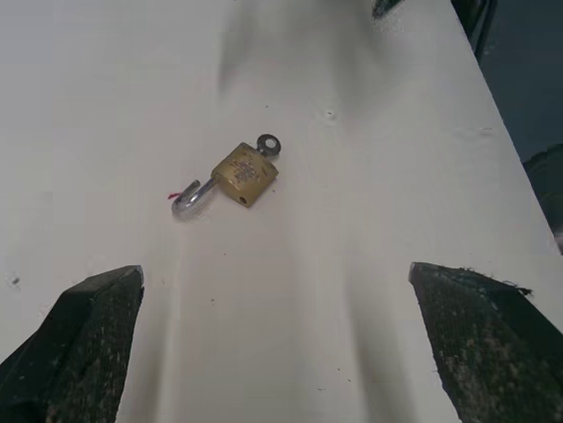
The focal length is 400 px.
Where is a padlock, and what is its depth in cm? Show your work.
Location: (245, 174)
Endpoints: (217, 166), (249, 206)
Apparent span = sqrt((249 - 217)**2 + (206 - 166)**2) = 51 px
Physical span ~ 2.4 cm
Depth = focal length * physical span / apparent span = 400 * 2.4 / 51 = 18.8 cm
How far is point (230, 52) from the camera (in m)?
0.25
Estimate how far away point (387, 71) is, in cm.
22.3
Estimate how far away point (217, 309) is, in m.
0.16
